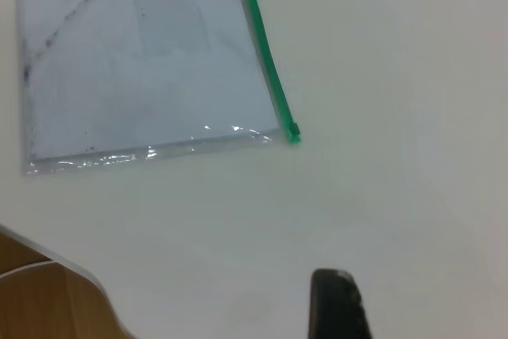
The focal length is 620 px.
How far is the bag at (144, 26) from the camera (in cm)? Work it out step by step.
Physical size ≈ 21.9 cm
Opposite edges: (20, 44), (245, 13)
Apparent size = √((245 - 20)² + (44 - 13)²) = 227 px
Depth = focal length × physical size / apparent size = 620 × 21.9 / 227 = 59.8 cm
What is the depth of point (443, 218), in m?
0.523
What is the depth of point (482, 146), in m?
0.565
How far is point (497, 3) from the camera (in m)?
0.663
